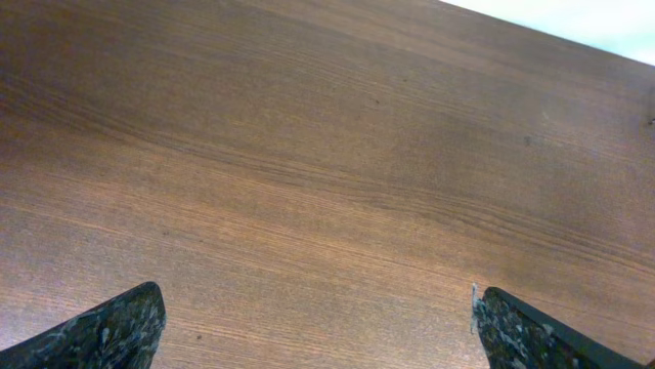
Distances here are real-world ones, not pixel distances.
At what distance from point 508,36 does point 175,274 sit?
0.639 metres

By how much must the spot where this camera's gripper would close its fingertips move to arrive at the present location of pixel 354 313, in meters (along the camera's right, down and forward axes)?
(0.029, 0.101, 0.254)

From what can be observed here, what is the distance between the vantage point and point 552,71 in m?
0.564

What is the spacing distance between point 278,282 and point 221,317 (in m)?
0.064

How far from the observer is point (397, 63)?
507 mm

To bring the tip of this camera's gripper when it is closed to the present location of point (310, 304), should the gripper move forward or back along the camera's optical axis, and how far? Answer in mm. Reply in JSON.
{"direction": "forward", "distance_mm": 250}

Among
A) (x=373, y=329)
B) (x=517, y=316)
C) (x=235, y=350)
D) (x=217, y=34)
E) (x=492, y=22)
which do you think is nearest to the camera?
(x=517, y=316)

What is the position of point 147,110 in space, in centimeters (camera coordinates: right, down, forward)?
(-22.0, -9.1, 40.2)

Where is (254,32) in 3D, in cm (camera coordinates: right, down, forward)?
(-10.8, -22.3, 48.3)

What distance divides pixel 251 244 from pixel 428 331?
0.212 metres

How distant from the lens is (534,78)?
549 millimetres

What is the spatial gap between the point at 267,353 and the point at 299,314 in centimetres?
4.7

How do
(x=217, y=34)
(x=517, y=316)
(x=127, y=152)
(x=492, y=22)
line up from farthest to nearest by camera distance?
1. (x=492, y=22)
2. (x=217, y=34)
3. (x=127, y=152)
4. (x=517, y=316)

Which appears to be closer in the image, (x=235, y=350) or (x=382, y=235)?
(x=235, y=350)

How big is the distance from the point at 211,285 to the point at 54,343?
29.3 cm

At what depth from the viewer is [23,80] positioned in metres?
0.389

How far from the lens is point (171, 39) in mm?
452

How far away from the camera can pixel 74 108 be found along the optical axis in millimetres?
386

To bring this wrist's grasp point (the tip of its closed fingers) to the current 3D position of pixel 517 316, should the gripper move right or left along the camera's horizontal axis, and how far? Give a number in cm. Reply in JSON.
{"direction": "right", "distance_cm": 4.7}

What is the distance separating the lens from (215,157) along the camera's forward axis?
0.393 m

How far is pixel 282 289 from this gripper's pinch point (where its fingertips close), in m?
0.266

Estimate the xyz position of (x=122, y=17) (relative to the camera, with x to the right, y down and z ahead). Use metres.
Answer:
(-0.284, -0.230, 0.452)

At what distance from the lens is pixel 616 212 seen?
46.4 centimetres

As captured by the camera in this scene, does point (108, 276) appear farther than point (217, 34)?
No

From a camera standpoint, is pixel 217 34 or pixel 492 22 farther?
pixel 492 22

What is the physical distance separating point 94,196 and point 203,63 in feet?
0.706

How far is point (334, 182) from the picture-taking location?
0.406 meters
